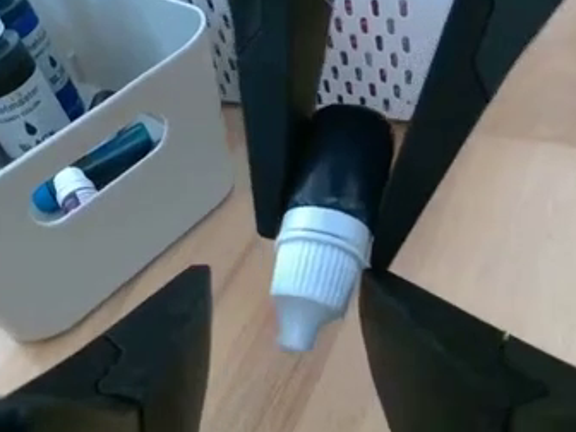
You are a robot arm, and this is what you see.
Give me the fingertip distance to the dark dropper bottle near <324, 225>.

18 mm

